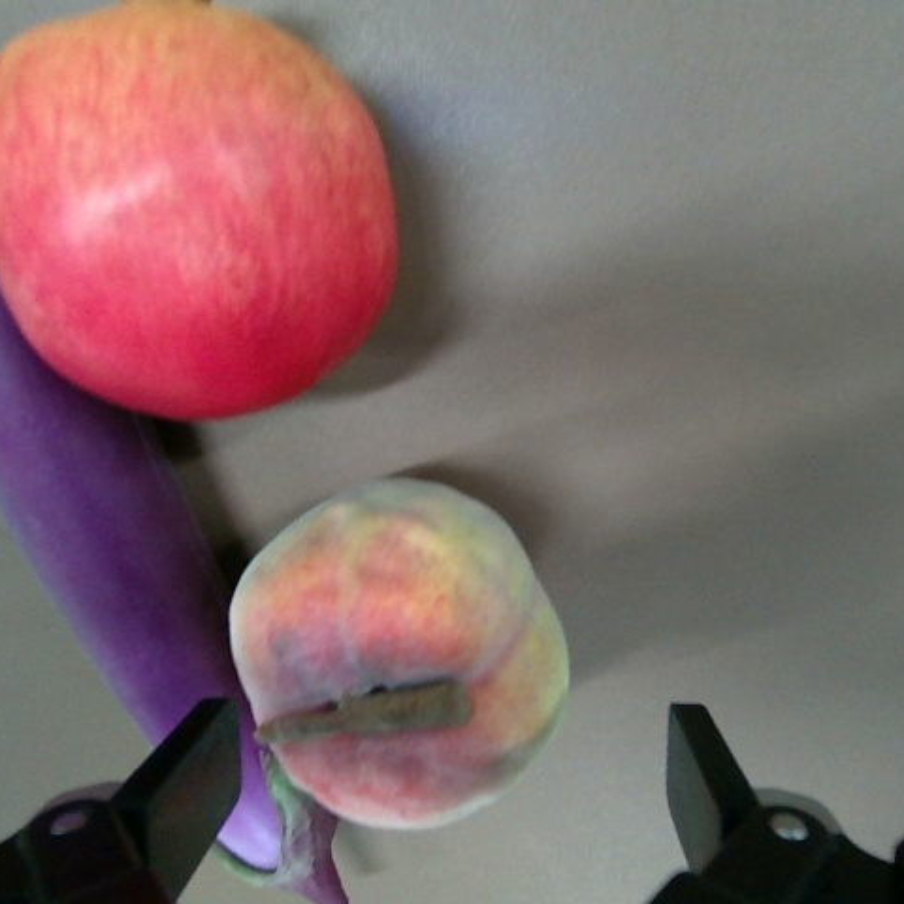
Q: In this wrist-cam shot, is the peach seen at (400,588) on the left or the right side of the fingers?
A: Left
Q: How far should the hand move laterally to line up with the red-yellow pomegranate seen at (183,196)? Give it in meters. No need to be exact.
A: Left by 0.04m
